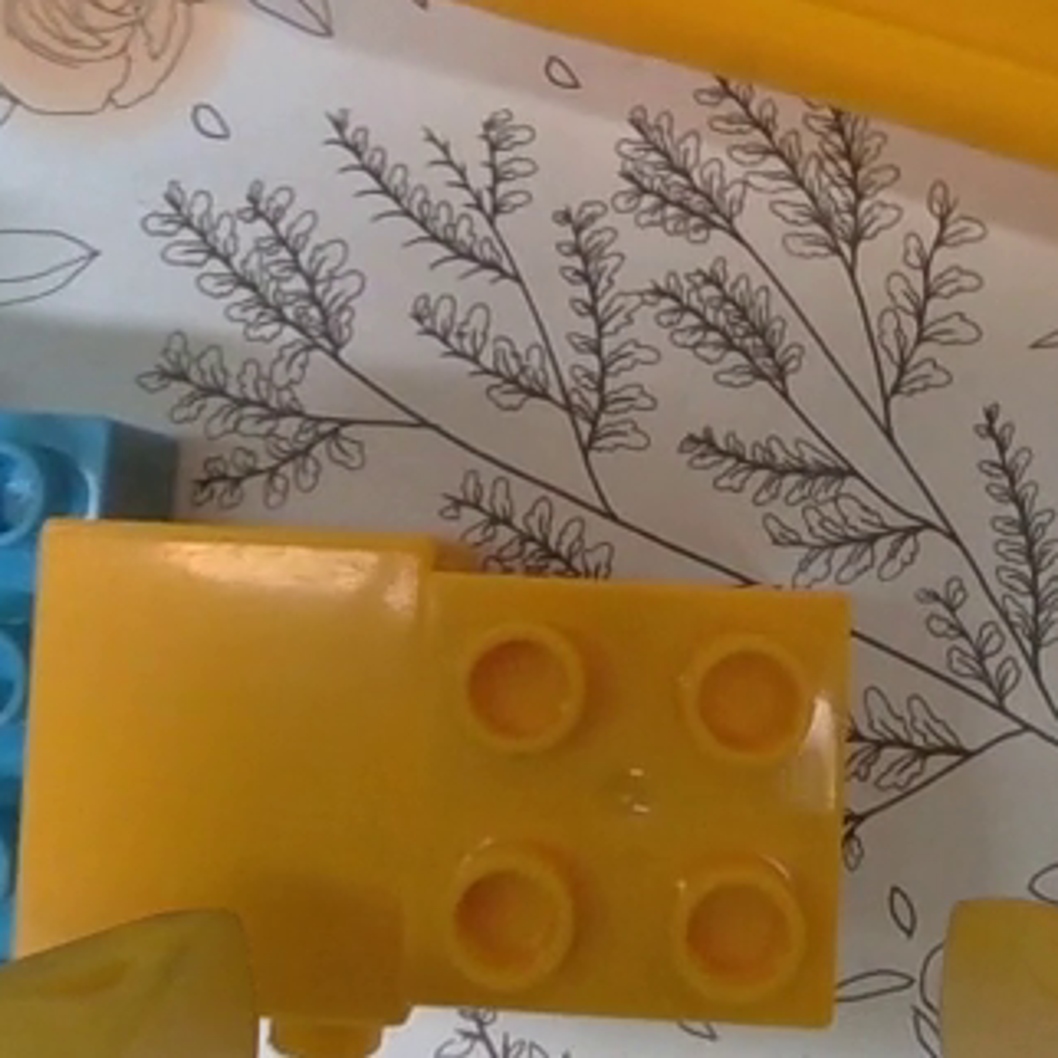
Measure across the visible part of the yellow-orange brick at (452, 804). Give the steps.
Actual size ≈ 6.3 cm
Opposite edges: (27, 783), (844, 824)
Size in pixels = sqrt((844 - 27)^2 + (824 - 783)^2) = 818 px
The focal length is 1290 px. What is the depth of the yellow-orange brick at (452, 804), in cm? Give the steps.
Distance from the camera = focal length * actual size / size in pixels = 1290 * 6.3 / 818 = 9.9 cm
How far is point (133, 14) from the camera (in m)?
0.14
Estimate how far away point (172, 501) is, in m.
0.13
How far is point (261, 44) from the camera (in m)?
0.14
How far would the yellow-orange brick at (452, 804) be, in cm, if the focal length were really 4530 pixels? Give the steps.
Distance from the camera = focal length * actual size / size in pixels = 4530 * 6.3 / 818 = 34.9 cm
